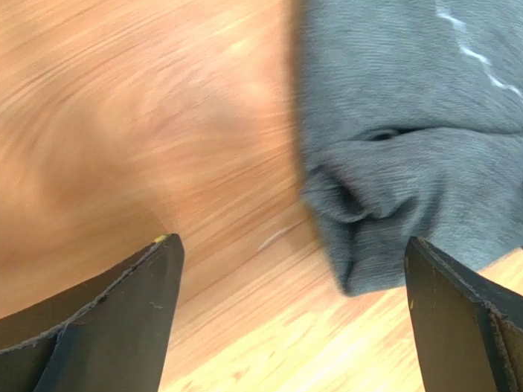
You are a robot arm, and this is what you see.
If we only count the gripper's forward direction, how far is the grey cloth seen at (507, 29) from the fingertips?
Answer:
0.102 m
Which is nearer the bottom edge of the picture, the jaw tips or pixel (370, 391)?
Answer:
pixel (370, 391)
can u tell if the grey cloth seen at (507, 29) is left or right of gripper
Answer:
right
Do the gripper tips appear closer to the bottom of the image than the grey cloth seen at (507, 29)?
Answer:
yes
